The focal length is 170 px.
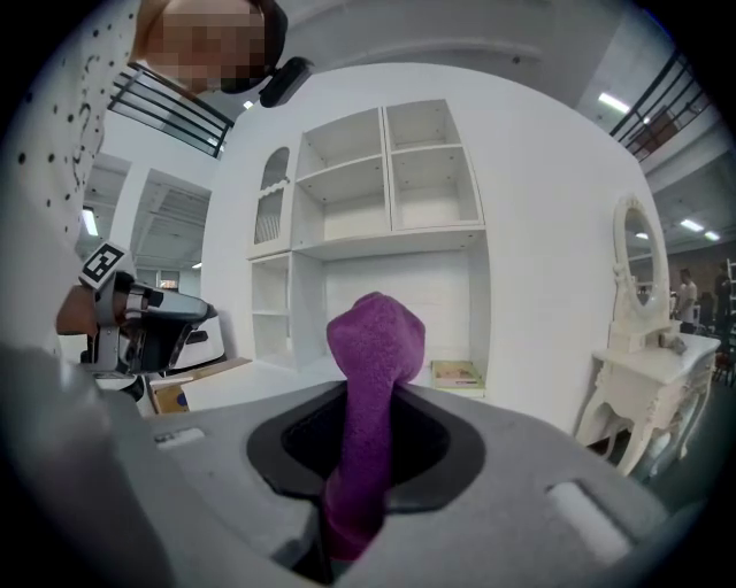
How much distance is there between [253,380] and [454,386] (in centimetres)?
69.9

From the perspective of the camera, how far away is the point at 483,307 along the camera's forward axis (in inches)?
19.95

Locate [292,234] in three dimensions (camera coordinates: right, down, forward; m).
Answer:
(-0.312, -0.239, 0.644)

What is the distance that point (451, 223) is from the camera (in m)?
0.471

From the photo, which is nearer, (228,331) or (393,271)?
(393,271)

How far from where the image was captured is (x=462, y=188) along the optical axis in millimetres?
553

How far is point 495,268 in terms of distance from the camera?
43.6cm

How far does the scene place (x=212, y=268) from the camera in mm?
1282

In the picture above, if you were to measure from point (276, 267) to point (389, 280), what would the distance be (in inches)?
23.06

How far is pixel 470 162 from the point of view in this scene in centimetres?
44.1

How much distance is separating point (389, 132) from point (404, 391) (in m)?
0.813

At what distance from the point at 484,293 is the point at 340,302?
623 mm

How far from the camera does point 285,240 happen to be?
25.01 inches

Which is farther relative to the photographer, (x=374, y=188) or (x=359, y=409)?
(x=374, y=188)

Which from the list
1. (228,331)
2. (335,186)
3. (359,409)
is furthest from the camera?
(228,331)

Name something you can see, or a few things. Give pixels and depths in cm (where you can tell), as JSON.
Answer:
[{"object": "cloth", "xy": [373, 368], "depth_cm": 9.5}, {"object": "white dressing table", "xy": [644, 356]}]

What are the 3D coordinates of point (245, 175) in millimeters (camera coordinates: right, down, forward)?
(-1108, -1059, 1166)

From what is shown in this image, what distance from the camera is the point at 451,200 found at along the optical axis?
0.683 metres
